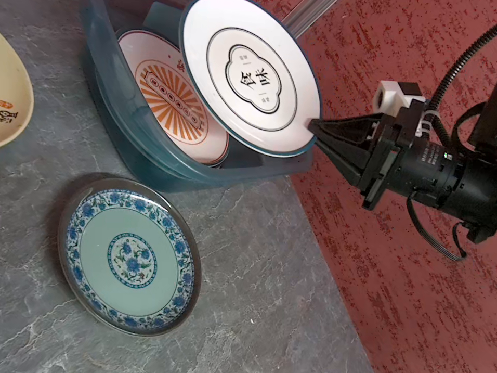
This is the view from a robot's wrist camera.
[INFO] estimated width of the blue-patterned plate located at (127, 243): 15 cm.
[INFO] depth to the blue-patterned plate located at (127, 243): 35 cm.
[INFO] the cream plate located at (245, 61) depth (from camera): 38 cm.
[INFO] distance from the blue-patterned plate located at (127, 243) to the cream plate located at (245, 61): 22 cm.
